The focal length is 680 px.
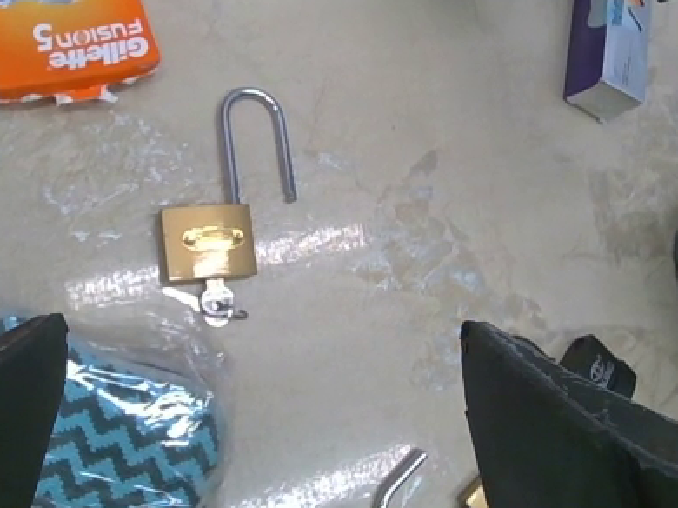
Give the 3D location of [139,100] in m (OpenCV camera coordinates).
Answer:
(-0.126, -0.098, 0.418)

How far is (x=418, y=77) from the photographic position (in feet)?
1.68

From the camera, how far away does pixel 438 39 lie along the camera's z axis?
0.53m

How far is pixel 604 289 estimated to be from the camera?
555 mm

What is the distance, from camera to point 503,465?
122 millimetres

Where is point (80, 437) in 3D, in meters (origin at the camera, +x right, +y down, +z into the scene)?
(-0.124, 0.088, 0.321)

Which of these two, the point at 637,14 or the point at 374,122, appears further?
the point at 637,14

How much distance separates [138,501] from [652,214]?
0.48 metres

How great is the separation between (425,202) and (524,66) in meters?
0.16

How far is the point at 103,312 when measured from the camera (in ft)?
1.27

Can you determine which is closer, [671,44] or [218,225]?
[218,225]

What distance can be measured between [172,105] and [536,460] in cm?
37.1

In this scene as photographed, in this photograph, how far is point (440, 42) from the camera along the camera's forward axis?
1.732 feet

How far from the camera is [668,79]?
634 millimetres

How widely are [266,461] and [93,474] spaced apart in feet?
0.40

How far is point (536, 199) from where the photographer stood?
0.54m

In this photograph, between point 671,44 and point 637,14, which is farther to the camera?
point 671,44

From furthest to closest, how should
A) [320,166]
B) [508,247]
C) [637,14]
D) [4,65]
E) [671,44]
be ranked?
[671,44] > [637,14] > [508,247] > [320,166] > [4,65]

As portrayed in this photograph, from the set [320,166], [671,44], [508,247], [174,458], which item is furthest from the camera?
[671,44]

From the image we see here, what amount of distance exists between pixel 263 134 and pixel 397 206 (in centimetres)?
10.9

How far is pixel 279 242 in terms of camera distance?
1.453 feet

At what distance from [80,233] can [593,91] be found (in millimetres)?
408

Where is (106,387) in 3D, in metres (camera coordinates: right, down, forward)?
(-0.115, 0.065, 0.331)
